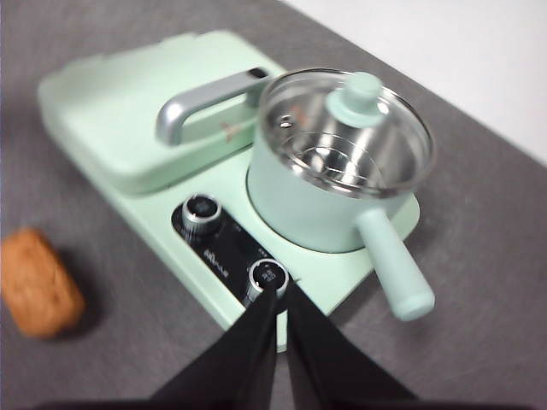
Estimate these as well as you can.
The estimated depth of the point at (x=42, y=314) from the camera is 289 mm.
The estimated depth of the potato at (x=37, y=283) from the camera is 294 mm.
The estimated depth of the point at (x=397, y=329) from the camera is 390 mm.
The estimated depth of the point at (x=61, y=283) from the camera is 302 mm.
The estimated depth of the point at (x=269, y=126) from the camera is 324 mm.
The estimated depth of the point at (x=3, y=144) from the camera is 428 mm.
